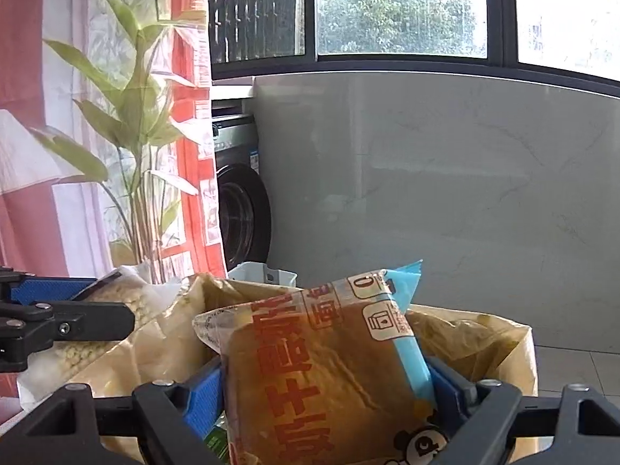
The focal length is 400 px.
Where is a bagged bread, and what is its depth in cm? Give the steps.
Pixel: (326, 372)
Edge pixels: (225, 407), (422, 359)
Apparent span = √((422 - 225)² + (407 - 359)²) = 203 px
Real span ≈ 6.3 cm
Depth = focal length · real span / apparent span = 400 · 6.3 / 203 = 12.4 cm
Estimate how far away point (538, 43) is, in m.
1.13
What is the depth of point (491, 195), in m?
1.27
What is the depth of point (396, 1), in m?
1.24
